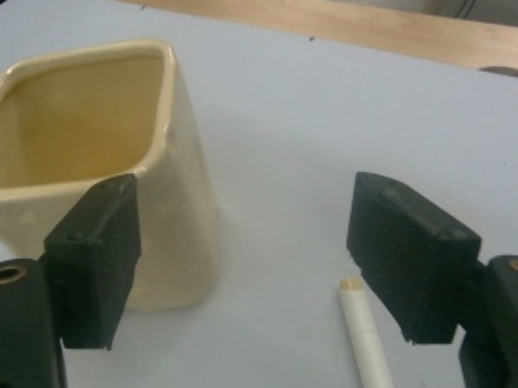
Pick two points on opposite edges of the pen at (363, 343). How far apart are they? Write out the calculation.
Actual size ≈ 1.3 cm
Edge pixels: (353, 346), (379, 340)
Size in pixels = sqrt((379 - 353)^2 + (346 - 340)^2) = 27 px
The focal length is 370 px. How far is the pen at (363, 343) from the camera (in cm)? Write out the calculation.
Depth = focal length * actual size / size in pixels = 370 * 1.3 / 27 = 17.8 cm
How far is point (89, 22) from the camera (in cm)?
40.6
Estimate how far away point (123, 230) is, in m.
0.086
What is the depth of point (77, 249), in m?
0.069
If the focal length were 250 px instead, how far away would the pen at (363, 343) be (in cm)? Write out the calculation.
Depth = focal length * actual size / size in pixels = 250 * 1.3 / 27 = 12.0 cm
